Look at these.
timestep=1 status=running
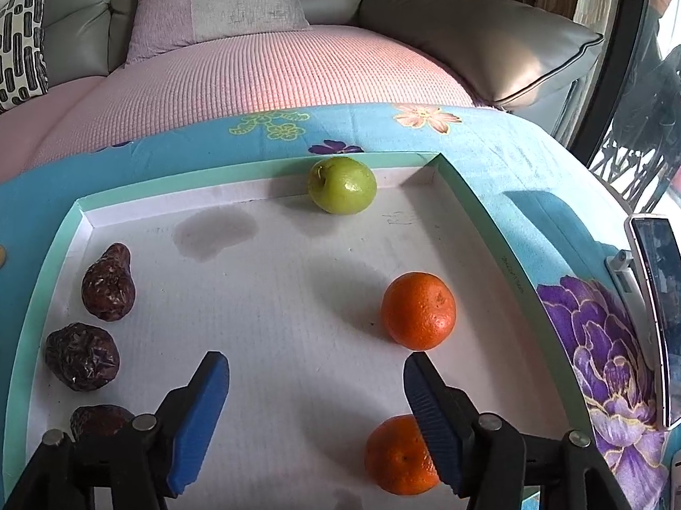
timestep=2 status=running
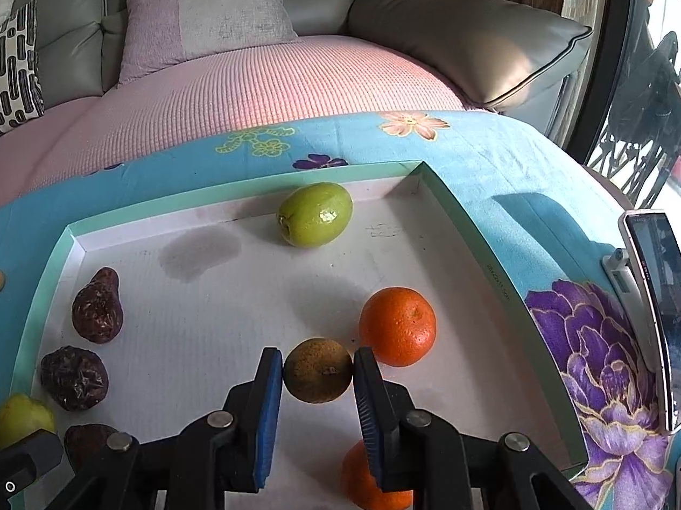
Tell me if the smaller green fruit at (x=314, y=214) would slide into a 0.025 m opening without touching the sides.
Nope.

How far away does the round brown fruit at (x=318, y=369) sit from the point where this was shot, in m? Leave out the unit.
0.116

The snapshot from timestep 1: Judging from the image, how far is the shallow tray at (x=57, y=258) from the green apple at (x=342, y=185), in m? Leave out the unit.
0.202

